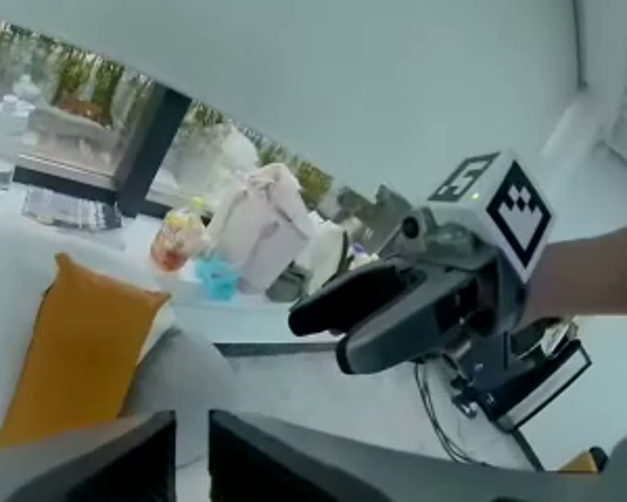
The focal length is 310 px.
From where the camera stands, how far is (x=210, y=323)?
3.135 ft

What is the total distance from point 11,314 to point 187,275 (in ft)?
1.556

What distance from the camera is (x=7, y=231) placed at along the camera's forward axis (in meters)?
0.357

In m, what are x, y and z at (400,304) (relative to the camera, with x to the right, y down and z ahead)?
(0.053, 0.031, 0.198)

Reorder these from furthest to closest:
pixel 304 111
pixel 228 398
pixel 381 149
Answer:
pixel 381 149, pixel 304 111, pixel 228 398

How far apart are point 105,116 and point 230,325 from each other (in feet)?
2.809

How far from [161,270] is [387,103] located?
89.6 cm

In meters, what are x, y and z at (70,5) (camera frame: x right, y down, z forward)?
(-0.429, -0.511, 0.405)

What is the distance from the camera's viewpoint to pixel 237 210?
3.137ft

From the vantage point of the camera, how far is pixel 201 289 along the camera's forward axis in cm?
82.3

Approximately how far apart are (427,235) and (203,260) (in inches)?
29.52

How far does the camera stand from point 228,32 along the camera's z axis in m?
0.637

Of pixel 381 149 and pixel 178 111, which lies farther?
pixel 381 149

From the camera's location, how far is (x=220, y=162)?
3.765 feet

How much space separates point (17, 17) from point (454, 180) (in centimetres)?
77.3

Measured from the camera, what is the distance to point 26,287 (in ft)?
1.203

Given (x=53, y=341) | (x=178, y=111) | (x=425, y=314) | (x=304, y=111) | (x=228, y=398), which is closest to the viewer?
(x=425, y=314)

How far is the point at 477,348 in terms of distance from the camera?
21.9cm

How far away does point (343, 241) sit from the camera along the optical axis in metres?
1.168

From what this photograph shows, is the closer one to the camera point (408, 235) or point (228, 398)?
point (408, 235)

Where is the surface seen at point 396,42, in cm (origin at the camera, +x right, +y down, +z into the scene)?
(29.0, -62.8, 92.6)

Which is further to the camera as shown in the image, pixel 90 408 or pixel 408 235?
pixel 90 408

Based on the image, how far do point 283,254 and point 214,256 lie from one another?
21.0cm
